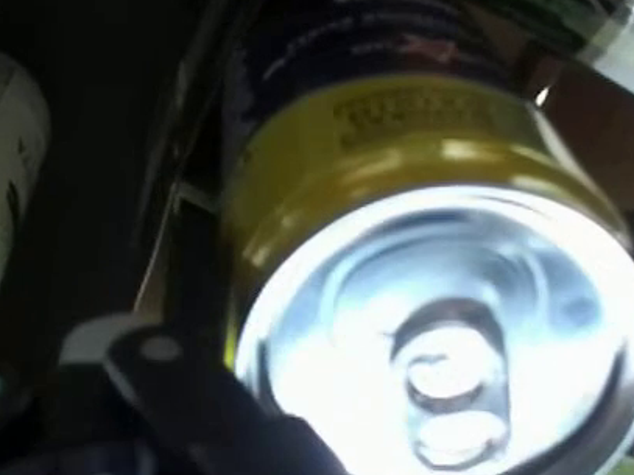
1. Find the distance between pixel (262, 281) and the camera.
0.144 m.
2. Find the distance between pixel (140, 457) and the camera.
0.116 m.
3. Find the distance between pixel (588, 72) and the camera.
0.229 m.
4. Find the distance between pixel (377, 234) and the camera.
0.141 m.
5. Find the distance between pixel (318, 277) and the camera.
0.143 m.
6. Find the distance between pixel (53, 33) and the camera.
0.333 m.
